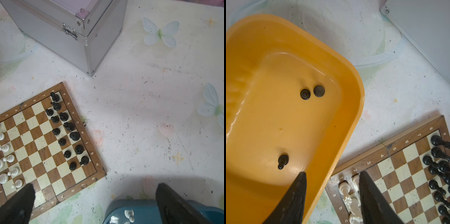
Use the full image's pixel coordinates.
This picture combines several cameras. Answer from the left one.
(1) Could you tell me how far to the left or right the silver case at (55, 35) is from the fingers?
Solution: 8.0 cm left
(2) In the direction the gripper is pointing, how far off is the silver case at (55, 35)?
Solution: 24.7 cm
